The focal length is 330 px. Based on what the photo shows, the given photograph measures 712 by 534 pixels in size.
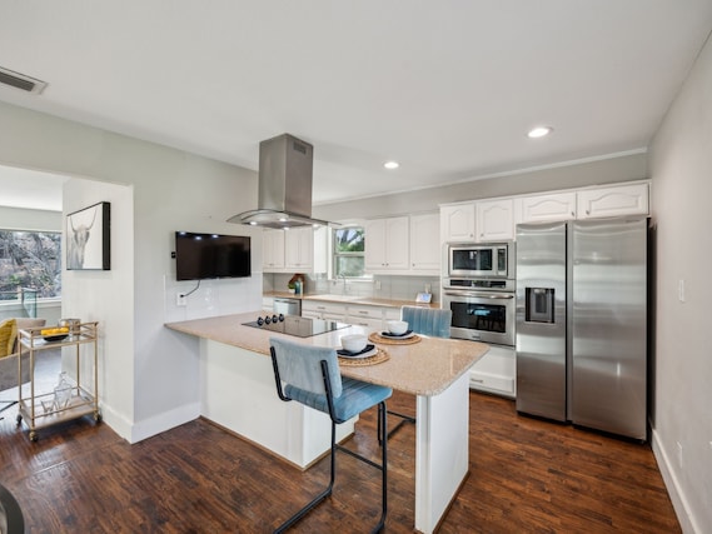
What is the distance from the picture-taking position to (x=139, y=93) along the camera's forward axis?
1975mm

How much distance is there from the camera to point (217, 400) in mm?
2863

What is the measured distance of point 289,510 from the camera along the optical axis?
185 centimetres

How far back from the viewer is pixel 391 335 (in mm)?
2203

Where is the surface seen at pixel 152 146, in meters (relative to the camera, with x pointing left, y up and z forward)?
(1.65, 0.98, 2.76)

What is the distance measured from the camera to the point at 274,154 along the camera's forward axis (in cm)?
259

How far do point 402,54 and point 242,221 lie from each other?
168cm

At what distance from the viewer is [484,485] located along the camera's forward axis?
200 centimetres

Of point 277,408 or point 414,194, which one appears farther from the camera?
point 414,194

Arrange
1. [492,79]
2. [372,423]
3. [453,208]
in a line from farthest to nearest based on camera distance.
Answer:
[453,208] → [372,423] → [492,79]

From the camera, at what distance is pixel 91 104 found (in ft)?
6.95

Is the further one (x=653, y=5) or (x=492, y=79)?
(x=492, y=79)

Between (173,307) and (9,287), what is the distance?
509cm

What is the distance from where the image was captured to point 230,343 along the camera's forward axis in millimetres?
2181

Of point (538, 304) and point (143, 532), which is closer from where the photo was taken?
point (143, 532)

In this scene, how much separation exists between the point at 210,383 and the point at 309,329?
112 cm

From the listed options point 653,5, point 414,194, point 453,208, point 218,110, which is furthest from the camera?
point 414,194

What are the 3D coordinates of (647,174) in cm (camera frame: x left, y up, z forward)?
(-250, 79, 267)

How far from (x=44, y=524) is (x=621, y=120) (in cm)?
429

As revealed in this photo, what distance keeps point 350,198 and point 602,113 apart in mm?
3265

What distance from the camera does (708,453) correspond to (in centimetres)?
133

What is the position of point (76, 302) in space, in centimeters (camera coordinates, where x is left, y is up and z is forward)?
(290, -37, 357)

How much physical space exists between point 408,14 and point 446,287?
8.84ft
